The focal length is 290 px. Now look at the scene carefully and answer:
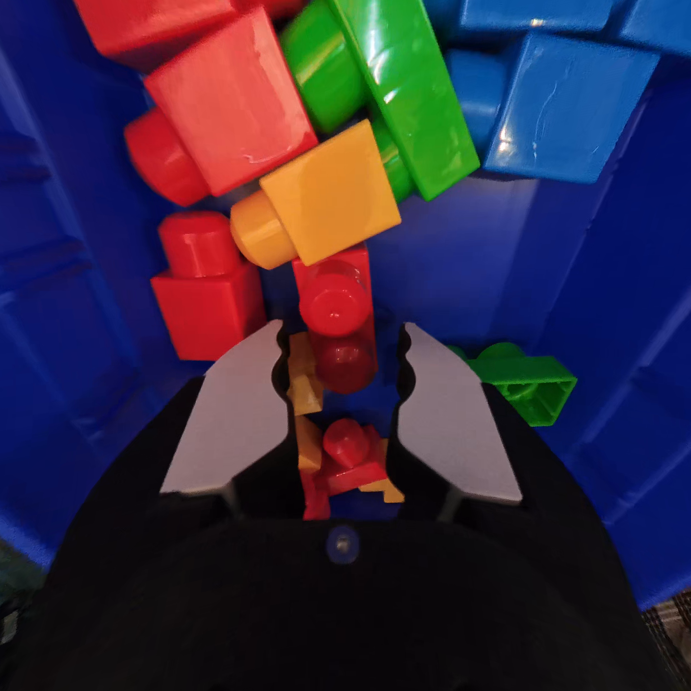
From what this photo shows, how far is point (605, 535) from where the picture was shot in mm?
55

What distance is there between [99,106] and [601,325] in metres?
0.20

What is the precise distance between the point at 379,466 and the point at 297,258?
131 mm

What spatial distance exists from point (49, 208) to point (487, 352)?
181 millimetres

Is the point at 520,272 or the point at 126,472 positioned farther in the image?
the point at 520,272

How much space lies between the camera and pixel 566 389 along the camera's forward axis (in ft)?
0.44

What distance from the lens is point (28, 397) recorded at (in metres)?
0.07

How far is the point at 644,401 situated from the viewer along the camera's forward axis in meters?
0.12

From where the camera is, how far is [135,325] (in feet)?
0.34

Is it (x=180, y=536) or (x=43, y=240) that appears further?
(x=43, y=240)

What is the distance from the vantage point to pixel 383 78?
79 mm

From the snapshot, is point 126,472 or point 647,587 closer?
point 126,472

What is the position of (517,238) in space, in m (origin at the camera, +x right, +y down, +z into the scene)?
(0.080, -0.050, 0.134)

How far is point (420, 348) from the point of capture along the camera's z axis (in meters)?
0.11

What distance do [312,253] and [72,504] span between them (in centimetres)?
10.8

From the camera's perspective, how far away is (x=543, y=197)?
0.12 m

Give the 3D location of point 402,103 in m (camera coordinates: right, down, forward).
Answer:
(0.016, -0.069, 0.082)
